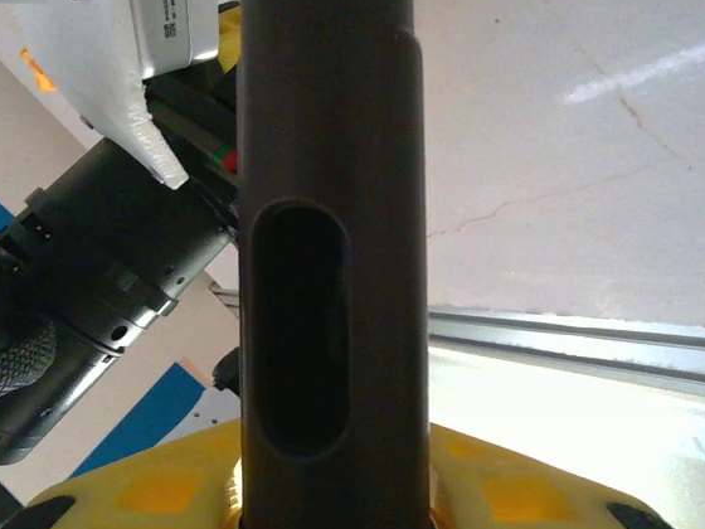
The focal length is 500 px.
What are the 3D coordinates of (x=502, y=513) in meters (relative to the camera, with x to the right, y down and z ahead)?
(0.022, 0.036, 0.071)

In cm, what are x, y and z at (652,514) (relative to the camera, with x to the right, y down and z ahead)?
(4.0, 3.3, 6.6)

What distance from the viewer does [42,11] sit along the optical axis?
11.6cm

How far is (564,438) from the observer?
1.361 ft

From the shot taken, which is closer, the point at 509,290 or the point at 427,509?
the point at 427,509

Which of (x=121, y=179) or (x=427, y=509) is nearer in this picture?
(x=427, y=509)

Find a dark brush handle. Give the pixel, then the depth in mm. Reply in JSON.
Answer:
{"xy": [329, 280], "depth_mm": 57}

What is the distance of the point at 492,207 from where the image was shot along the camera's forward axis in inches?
10.21

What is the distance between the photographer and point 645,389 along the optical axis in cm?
29.5

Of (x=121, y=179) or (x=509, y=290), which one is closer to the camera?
(x=121, y=179)

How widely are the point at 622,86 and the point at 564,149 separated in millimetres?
37

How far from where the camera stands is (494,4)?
18.0cm

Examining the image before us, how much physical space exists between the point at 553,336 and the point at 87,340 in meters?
0.266

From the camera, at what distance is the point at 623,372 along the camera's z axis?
297 mm

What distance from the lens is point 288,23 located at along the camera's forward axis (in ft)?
0.175

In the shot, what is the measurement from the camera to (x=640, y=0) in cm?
15.2

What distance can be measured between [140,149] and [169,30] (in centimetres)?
3.3

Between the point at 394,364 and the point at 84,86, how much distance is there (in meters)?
0.117
